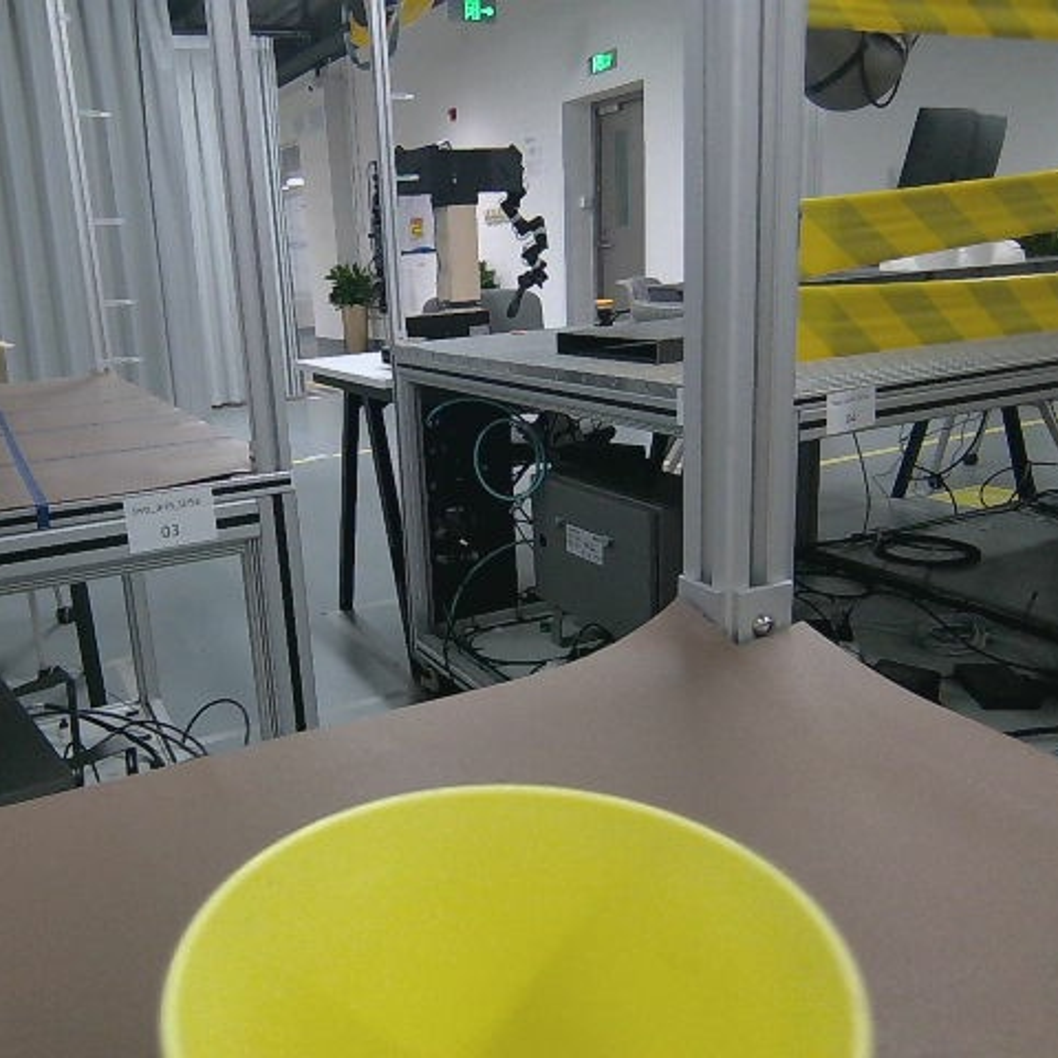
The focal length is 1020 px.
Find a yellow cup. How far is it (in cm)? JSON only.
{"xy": [638, 957], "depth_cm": 19.3}
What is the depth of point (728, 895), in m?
0.179
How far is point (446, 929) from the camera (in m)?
0.203
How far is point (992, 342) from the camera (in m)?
1.416
